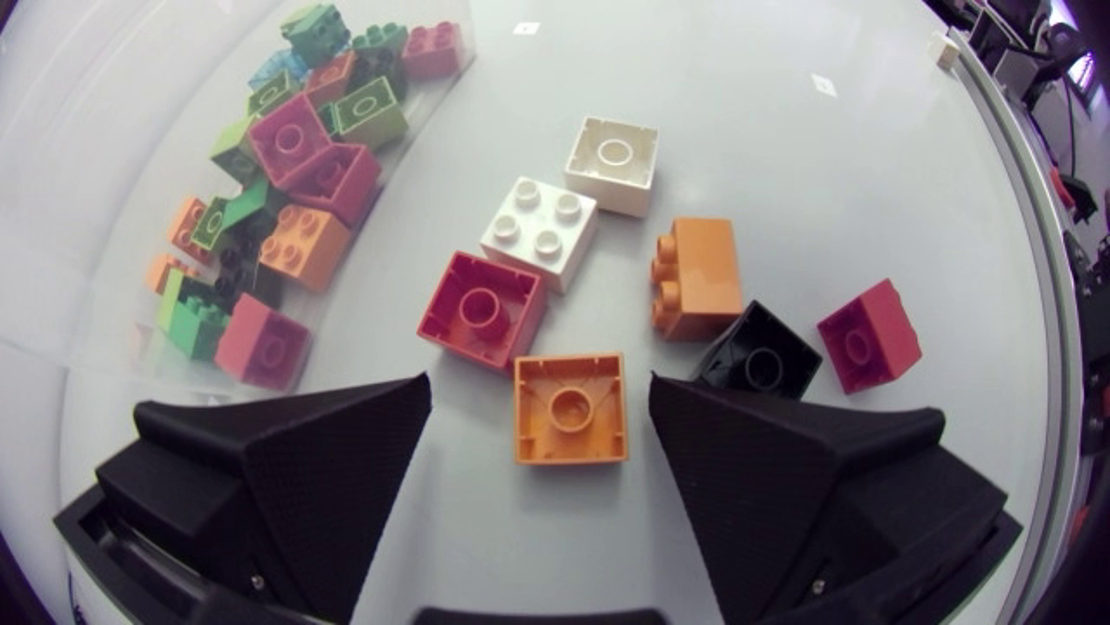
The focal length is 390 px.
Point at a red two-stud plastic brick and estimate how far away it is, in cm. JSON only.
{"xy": [483, 313], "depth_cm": 13.1}
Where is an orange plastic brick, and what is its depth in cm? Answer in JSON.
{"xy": [306, 243], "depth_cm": 13.1}
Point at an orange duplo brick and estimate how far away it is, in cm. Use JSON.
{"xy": [568, 388], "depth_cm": 10.9}
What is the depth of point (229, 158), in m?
0.085
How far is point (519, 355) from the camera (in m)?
0.126
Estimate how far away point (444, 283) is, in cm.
12.7
